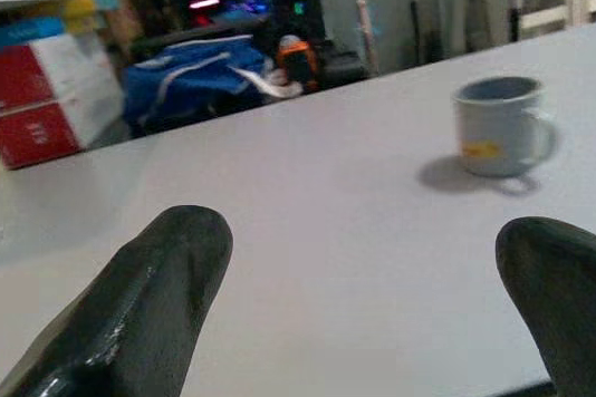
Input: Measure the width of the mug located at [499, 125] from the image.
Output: 8.6cm.
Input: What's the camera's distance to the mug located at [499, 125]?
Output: 38.6cm.
